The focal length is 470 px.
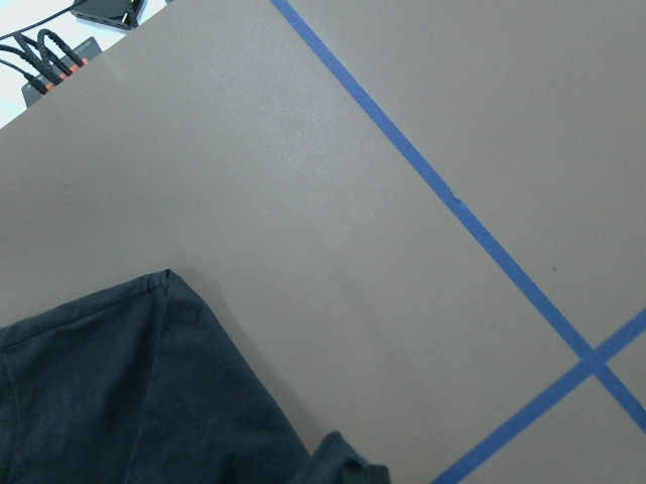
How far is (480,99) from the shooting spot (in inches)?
13.18

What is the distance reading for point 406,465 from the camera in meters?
0.29

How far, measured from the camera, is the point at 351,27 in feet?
1.18

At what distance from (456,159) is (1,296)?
0.34m

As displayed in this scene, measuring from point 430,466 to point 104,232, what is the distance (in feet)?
0.91

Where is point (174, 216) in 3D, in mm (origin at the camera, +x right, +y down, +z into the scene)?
(-110, -18, 342)

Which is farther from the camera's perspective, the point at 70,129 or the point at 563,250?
the point at 70,129

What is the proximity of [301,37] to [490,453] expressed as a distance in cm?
32.1

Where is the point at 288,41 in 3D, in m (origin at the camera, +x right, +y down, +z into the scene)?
(-0.028, -0.155, 0.363)

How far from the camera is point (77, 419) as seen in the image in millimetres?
313

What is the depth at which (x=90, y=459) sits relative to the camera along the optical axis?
30.7 centimetres

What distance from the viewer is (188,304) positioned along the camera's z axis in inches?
12.51

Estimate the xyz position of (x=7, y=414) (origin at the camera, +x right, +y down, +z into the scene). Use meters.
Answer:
(-0.217, 0.120, 0.317)

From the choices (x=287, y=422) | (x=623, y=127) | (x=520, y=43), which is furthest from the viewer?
(x=520, y=43)

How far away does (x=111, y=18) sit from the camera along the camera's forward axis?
48.9 cm

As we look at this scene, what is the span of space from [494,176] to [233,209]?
184mm

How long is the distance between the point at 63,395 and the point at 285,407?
6.03 inches

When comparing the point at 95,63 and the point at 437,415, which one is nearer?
the point at 437,415

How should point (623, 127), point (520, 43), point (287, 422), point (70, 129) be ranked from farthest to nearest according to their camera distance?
point (70, 129) → point (520, 43) → point (623, 127) → point (287, 422)

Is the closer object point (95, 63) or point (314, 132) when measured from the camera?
point (314, 132)

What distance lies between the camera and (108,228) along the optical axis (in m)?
0.35

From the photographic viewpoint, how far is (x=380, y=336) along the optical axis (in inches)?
12.06

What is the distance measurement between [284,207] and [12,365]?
0.711ft
